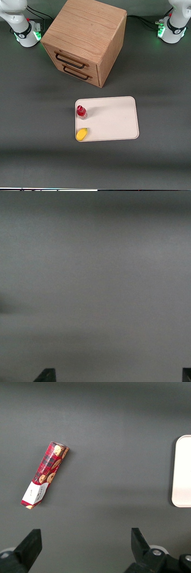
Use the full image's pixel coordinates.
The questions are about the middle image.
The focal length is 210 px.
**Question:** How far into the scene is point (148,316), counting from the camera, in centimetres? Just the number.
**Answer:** 55.5

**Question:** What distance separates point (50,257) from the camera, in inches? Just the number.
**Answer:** 23.1

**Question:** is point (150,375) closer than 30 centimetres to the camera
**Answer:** nope

